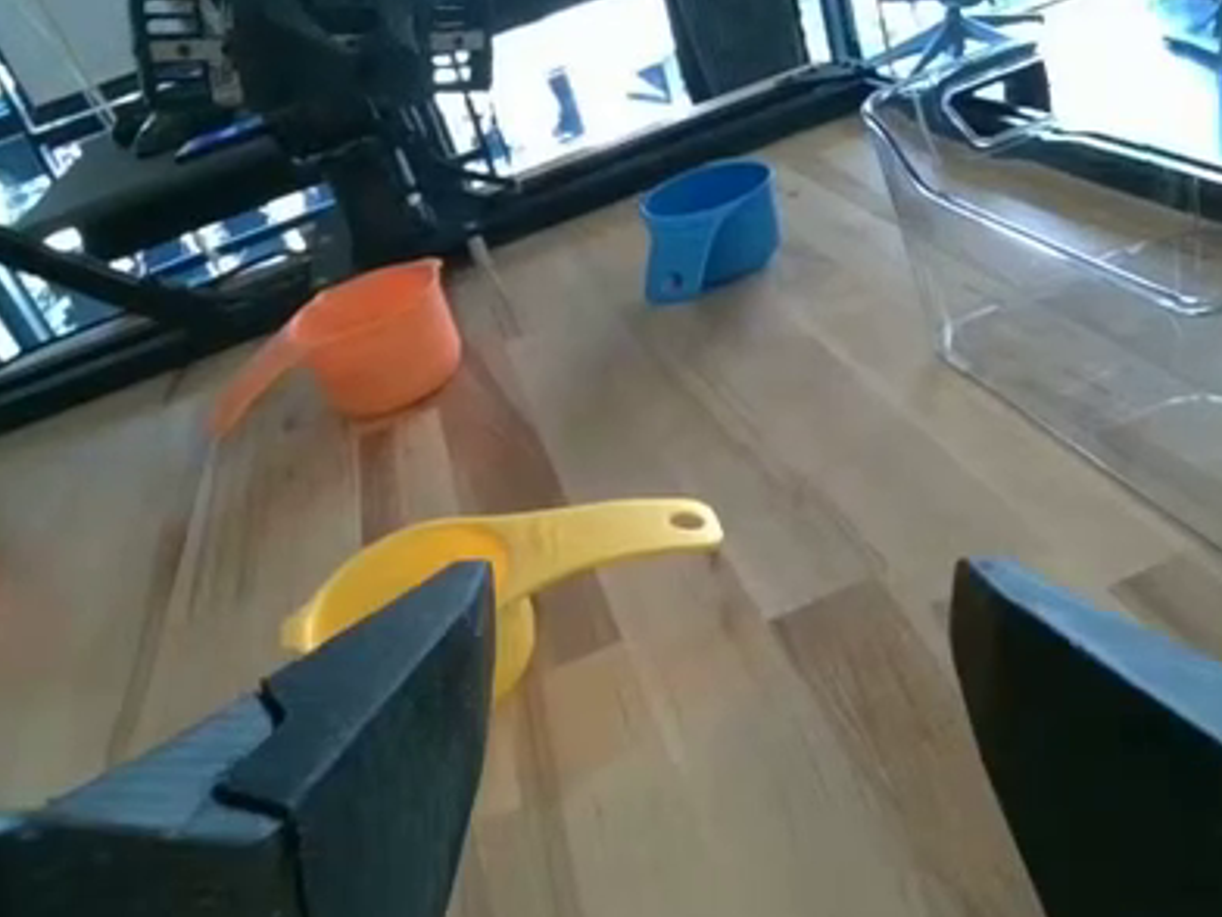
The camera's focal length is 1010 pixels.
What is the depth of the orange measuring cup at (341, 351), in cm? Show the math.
Physical size: about 11.4 cm
Edges: (235, 378), (453, 324)
Size in pixels = sqrt((453 - 235)^2 + (378 - 324)^2) = 225 px
Distance = focal length * physical size / size in pixels = 1010 * 11.4 / 225 = 51.2 cm
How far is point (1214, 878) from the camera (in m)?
0.07
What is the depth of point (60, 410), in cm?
69.7
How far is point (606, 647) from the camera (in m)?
0.33
